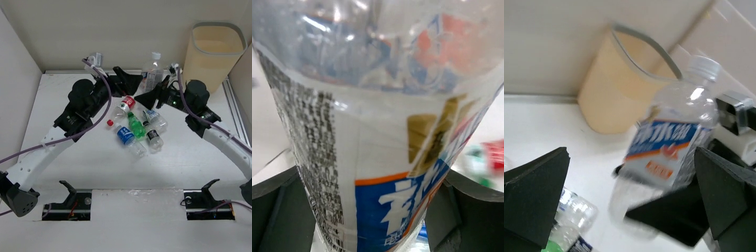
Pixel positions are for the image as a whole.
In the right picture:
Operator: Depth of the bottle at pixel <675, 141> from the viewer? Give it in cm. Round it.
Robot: about 19cm
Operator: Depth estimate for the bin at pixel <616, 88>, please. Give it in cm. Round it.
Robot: about 62cm
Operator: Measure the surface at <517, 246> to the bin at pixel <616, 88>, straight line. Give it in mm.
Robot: about 557mm
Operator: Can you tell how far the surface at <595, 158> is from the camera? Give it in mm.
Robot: about 674mm
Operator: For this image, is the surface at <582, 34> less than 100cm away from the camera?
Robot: yes
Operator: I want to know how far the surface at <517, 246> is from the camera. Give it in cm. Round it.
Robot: about 9cm
